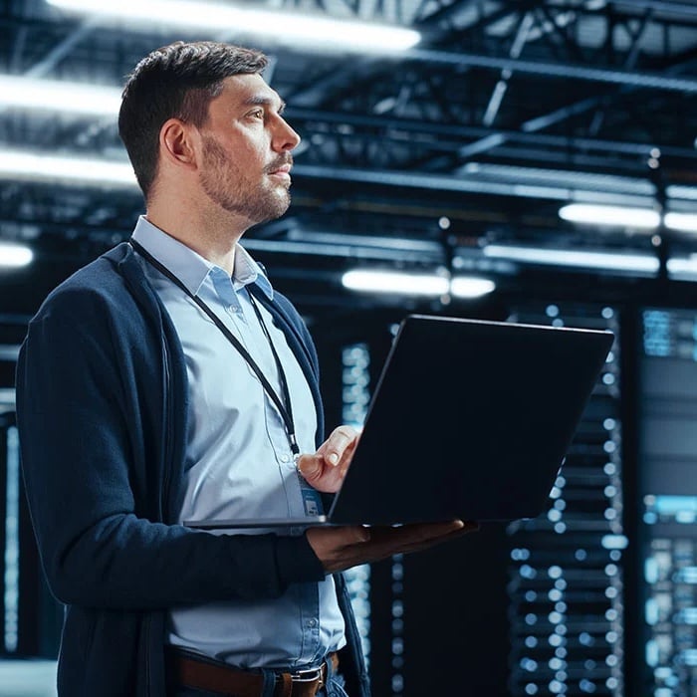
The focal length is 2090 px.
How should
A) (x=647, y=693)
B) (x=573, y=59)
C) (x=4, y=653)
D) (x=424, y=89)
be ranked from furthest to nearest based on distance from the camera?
(x=4, y=653)
(x=424, y=89)
(x=573, y=59)
(x=647, y=693)

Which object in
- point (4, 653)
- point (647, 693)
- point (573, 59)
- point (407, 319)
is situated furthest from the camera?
point (4, 653)

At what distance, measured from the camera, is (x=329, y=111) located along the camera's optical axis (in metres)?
17.8

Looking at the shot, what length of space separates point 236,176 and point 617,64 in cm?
1792

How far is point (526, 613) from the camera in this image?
1024 centimetres

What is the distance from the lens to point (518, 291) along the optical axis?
9883 mm

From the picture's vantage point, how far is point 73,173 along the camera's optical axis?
12.8 meters

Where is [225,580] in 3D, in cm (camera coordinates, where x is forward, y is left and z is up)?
(241, 14, -27)

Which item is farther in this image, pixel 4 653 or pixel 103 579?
pixel 4 653

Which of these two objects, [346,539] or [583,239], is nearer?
[346,539]

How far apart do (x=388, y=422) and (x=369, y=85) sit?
1921 centimetres

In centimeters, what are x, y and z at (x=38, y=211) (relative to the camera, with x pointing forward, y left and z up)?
(2825, 419, 185)

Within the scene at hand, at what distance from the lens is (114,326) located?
2.54 m

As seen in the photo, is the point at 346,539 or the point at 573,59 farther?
the point at 573,59

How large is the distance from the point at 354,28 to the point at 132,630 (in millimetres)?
6420

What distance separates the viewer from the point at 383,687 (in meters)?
10.4

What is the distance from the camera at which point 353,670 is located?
9.41 ft

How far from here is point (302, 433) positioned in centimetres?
287

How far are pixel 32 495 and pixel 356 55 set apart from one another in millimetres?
16393

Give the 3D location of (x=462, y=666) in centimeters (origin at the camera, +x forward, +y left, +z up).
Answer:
(978, -53, -149)

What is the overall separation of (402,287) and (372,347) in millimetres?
9588

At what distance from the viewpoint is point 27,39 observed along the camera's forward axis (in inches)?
781

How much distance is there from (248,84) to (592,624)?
8008 mm
